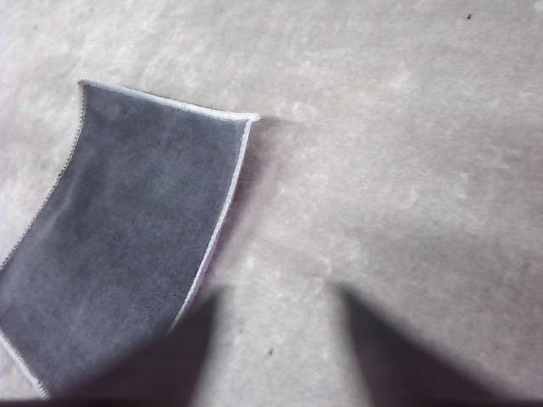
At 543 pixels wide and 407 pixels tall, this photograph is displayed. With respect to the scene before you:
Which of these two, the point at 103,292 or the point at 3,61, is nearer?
the point at 103,292

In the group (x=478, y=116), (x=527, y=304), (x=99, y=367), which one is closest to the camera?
(x=99, y=367)

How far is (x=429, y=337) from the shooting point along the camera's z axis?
18.6cm

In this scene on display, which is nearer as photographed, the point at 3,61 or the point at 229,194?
the point at 229,194

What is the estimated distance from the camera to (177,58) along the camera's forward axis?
0.373 m

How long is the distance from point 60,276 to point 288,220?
202mm

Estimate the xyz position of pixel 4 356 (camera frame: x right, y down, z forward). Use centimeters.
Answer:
(-22.0, 12.6, 32.3)

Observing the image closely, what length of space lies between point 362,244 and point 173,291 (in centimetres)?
13.3

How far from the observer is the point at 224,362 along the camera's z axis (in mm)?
231

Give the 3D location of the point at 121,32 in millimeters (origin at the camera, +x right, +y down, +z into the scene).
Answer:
(-168, -192, 441)

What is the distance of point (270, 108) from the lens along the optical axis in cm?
29.2

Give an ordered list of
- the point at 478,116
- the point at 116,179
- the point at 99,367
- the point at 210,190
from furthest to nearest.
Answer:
the point at 116,179 → the point at 210,190 → the point at 478,116 → the point at 99,367

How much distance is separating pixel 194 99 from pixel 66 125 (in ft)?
0.566

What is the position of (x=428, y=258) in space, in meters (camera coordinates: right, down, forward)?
(0.082, 0.029, 0.200)

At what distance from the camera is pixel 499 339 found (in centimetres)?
17.3

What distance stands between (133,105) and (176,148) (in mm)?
80

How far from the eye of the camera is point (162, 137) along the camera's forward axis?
0.332 m

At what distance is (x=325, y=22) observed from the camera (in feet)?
0.985

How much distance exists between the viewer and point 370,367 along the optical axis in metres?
0.103

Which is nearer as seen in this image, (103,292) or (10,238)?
(103,292)

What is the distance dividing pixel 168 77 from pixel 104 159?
9.6cm

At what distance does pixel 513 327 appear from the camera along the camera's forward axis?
173 millimetres

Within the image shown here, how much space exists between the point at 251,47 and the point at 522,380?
293mm
